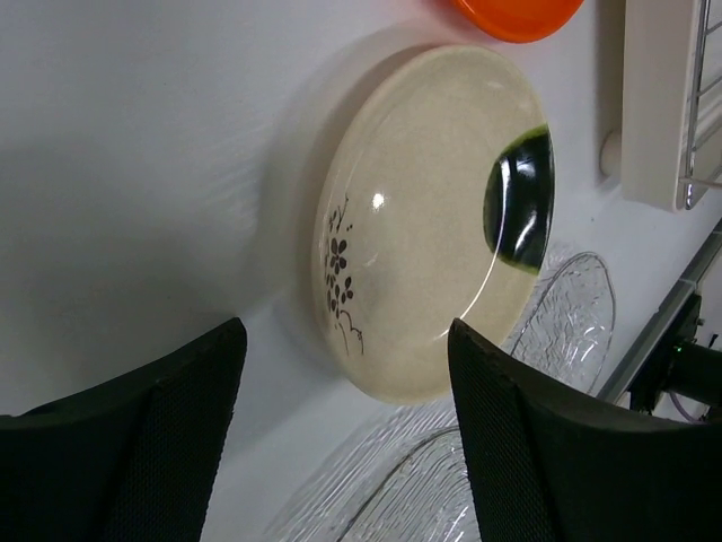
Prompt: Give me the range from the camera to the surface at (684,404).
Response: Approximately 24.5 in

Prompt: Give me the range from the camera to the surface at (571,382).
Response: Approximately 14.2 in

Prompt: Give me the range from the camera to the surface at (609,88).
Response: Approximately 10.9 in

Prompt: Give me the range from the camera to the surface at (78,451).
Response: Approximately 2.5 in

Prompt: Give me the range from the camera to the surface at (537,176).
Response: Approximately 8.7 in

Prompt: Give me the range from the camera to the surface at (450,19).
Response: Approximately 6.9 in

